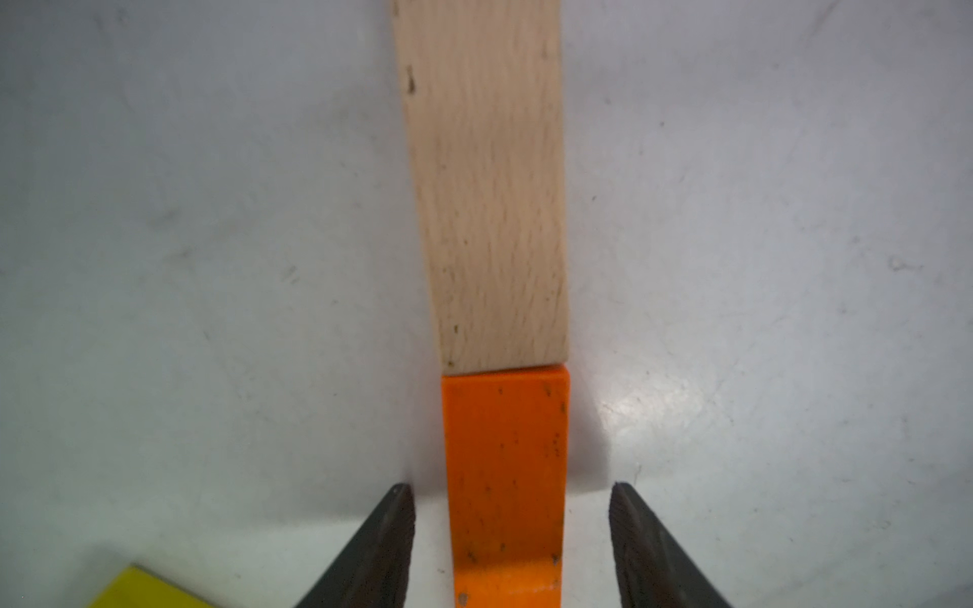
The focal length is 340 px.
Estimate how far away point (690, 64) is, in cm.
7.1
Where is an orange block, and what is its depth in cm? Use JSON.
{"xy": [506, 473], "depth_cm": 8.0}
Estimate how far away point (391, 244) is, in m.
0.077
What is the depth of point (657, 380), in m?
0.091
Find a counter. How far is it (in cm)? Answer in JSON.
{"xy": [210, 264], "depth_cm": 7.5}
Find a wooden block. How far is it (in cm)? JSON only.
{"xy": [490, 185], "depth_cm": 6.4}
